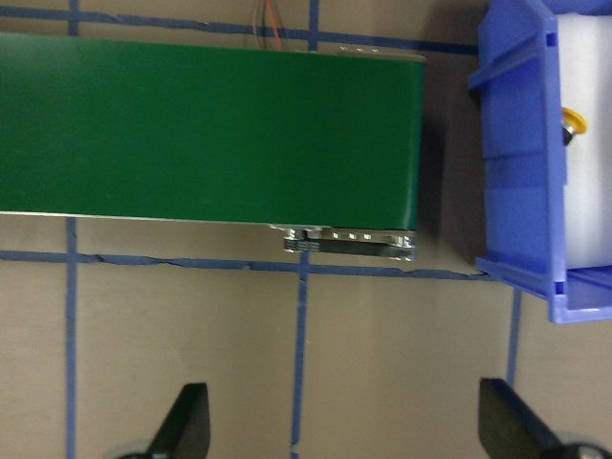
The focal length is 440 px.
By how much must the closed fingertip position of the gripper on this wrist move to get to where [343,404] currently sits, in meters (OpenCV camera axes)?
(0.028, 0.135, 0.330)

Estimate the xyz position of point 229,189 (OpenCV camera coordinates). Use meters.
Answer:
(-0.069, -0.035, 0.391)

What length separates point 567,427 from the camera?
0.513m

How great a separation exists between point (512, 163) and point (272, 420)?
36.1 centimetres

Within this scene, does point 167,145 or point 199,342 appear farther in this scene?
point 199,342

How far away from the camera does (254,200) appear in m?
0.393

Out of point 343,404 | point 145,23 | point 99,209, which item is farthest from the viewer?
point 343,404

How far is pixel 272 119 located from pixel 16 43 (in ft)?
0.730

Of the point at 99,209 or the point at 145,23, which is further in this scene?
the point at 145,23

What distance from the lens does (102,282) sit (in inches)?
18.13

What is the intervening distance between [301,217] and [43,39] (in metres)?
0.265

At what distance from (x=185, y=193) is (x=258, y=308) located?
0.154 metres

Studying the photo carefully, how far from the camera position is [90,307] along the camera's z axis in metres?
0.461

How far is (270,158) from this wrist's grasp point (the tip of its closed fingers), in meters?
0.266

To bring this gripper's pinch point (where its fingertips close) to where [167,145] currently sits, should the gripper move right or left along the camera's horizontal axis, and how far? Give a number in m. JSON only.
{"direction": "left", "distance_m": 0.133}

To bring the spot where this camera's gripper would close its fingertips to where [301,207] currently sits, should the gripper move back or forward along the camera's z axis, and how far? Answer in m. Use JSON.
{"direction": "forward", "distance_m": 0.236}

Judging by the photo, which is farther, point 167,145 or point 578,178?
point 578,178

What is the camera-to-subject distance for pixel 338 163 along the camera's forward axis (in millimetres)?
397

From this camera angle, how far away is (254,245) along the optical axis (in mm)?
469

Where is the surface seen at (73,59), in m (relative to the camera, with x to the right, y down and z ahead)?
(-0.199, -0.144, 0.376)

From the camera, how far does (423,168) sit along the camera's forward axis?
1.555 ft

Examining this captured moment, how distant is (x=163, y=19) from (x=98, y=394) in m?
0.393

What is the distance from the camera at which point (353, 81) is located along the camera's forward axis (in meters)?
0.393

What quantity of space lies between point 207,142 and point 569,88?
0.364 m

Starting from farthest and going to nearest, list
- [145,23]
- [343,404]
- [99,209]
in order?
1. [343,404]
2. [145,23]
3. [99,209]

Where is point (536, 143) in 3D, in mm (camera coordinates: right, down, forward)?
(188, -70, 364)

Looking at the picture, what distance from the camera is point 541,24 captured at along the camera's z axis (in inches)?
13.11
